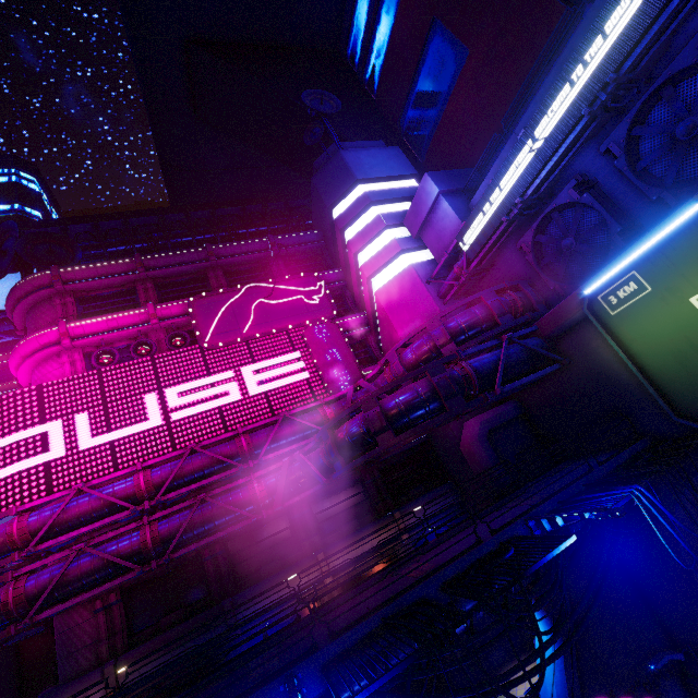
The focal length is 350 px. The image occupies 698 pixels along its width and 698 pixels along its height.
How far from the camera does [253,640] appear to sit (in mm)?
17797

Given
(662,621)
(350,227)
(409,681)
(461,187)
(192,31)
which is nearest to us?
(409,681)

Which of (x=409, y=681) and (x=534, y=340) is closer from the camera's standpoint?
(x=409, y=681)

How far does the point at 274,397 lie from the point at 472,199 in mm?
17551

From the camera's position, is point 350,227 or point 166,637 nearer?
point 166,637

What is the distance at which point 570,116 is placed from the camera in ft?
43.7

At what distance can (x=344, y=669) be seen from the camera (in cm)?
793

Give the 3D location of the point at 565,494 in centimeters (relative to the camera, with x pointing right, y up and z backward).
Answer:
(697, -469, -1124)

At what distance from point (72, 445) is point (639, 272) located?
26335 mm

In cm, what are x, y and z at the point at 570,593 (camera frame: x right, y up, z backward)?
(933, -1029, -1466)

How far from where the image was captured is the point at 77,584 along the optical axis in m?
14.8

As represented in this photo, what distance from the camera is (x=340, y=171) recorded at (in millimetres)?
28703

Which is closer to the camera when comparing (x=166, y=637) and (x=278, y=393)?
(x=166, y=637)

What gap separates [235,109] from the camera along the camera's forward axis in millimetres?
44062

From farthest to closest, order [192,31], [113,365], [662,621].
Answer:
[192,31] → [113,365] → [662,621]

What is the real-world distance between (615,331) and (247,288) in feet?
71.7

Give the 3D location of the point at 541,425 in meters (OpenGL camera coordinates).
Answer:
(9.71, -3.88, -17.61)

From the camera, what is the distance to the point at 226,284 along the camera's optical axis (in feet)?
90.2

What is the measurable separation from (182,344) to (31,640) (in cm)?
2415

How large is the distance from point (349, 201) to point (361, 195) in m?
1.53

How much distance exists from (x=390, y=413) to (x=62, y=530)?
16.1 m

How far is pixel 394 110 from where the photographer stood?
112 feet

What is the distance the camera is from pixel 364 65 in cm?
3672
